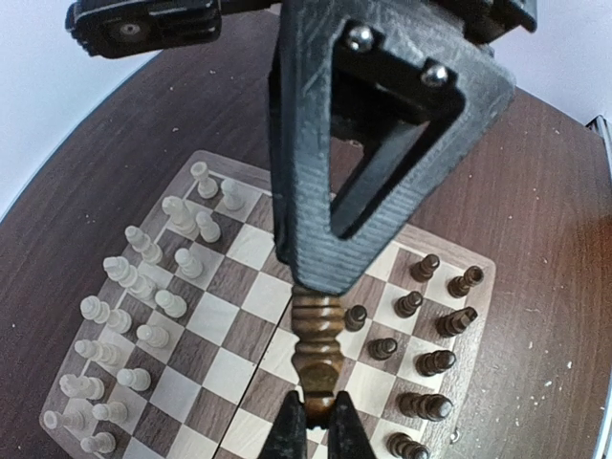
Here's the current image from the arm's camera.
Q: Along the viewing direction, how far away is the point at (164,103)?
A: 351mm
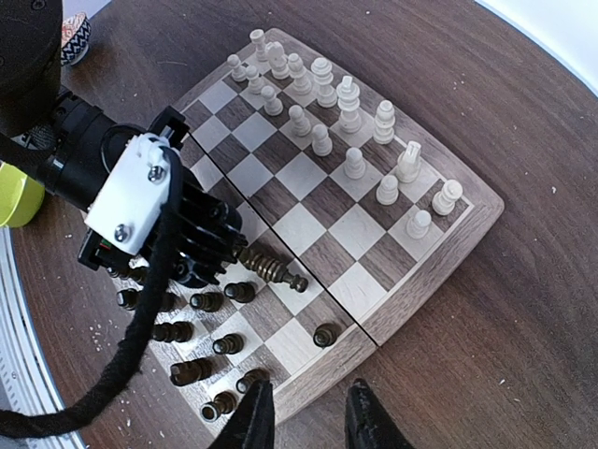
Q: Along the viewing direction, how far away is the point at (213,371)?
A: 214mm
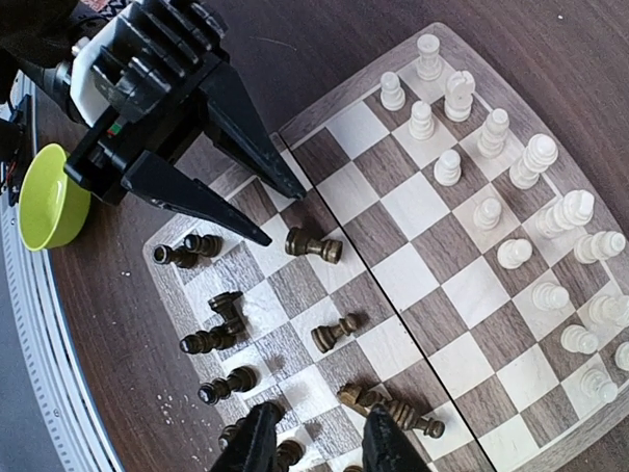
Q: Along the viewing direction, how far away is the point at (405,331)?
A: 191mm
